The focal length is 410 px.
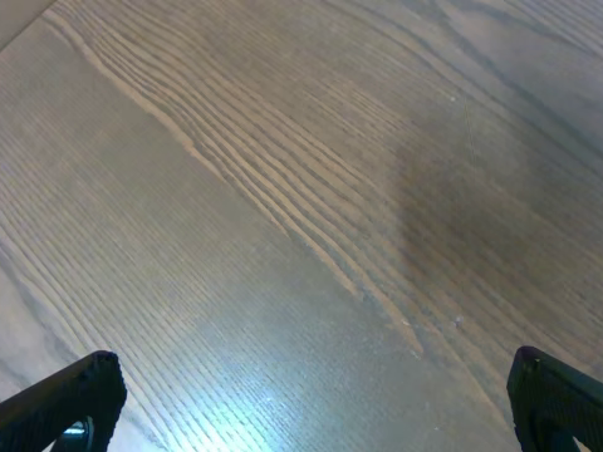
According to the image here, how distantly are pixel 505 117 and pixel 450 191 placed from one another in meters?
0.081

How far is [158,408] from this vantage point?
1.024 feet

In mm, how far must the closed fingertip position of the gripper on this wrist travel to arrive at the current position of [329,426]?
229

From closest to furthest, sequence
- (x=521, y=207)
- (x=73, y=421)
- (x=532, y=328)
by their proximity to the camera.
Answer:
(x=73, y=421), (x=532, y=328), (x=521, y=207)

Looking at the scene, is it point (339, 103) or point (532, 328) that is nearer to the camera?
point (532, 328)

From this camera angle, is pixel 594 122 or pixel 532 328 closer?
pixel 532 328

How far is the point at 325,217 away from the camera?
0.335 m

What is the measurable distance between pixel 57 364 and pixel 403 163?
329 mm

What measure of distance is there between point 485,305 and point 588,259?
0.280 feet

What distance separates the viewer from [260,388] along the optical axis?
30.7 cm

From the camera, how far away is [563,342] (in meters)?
0.289

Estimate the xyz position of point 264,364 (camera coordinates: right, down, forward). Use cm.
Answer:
(-2.8, 10.6, 31.1)

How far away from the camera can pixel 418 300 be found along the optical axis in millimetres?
309

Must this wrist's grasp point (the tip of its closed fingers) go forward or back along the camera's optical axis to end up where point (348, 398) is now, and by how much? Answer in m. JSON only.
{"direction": "forward", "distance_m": 0.203}

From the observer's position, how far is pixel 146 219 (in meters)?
0.355

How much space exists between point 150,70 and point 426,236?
0.301 meters

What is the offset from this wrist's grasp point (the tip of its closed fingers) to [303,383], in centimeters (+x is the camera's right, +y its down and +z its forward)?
(0.1, 8.4, 20.9)

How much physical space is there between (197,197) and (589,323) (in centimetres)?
31.9

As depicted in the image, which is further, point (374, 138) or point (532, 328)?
point (374, 138)

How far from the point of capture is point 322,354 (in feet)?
1.011

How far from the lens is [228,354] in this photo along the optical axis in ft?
1.039

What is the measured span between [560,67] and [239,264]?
32.0 cm

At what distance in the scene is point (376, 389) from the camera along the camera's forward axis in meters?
0.297

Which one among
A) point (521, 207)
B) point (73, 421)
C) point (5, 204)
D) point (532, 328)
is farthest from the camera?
point (5, 204)

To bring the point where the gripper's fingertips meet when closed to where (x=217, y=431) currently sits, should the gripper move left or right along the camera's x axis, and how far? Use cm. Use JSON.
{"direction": "left", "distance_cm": 6.2}

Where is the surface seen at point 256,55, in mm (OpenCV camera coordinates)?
(-42, -161, 385)

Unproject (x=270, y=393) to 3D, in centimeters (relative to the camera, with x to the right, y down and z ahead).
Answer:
(-2.3, 12.6, 30.5)
